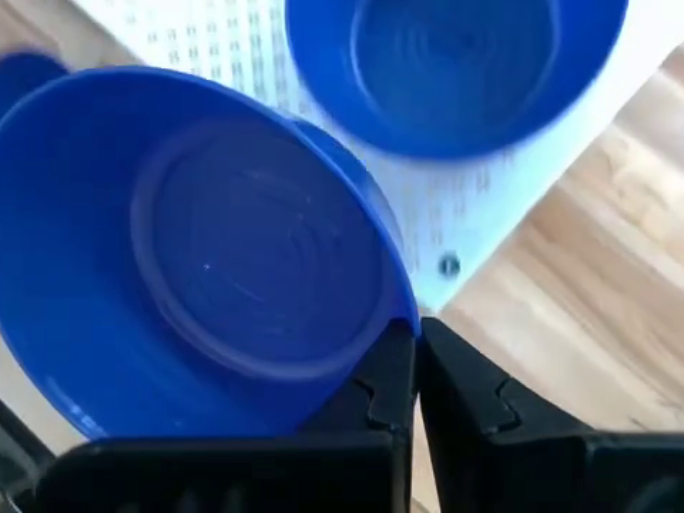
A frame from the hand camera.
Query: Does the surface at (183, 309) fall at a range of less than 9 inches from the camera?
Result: Yes.
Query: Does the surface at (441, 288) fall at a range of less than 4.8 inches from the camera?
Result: No.
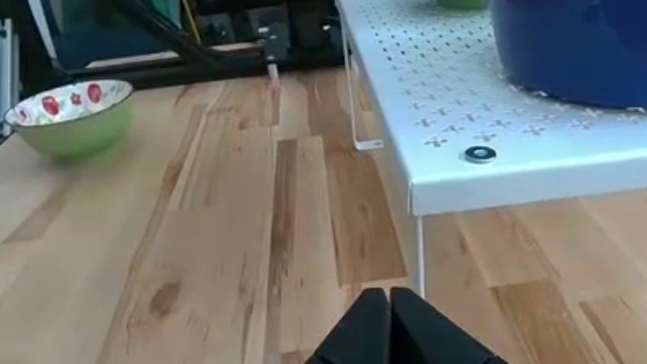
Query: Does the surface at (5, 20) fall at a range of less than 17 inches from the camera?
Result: No.
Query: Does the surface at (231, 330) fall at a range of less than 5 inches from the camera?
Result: No.
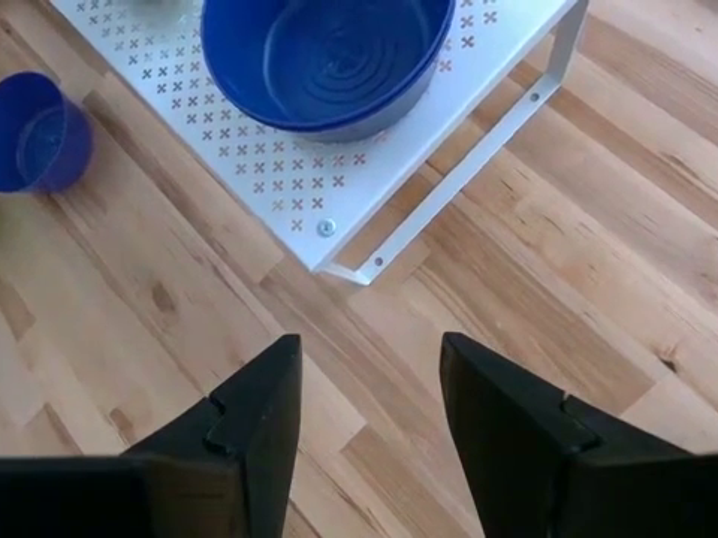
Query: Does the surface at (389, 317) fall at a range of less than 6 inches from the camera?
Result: No.
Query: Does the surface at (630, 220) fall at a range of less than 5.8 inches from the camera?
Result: No.
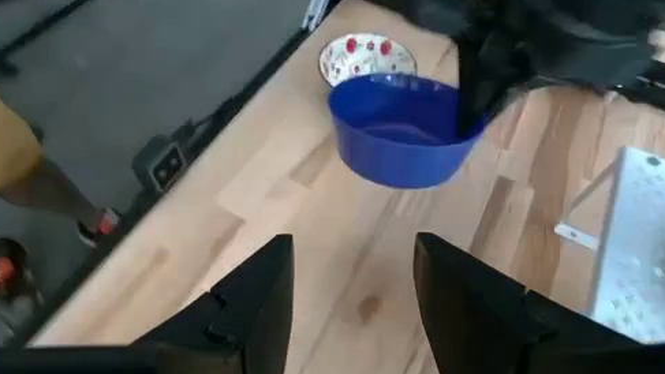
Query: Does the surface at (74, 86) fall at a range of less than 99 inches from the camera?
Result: Yes.
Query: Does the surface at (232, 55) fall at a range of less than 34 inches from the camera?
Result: No.
